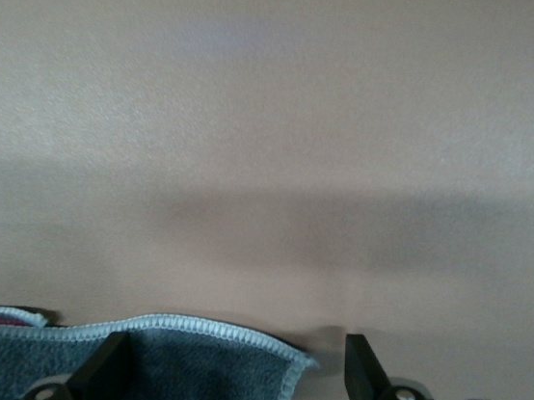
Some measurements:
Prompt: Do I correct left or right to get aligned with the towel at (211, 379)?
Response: Left

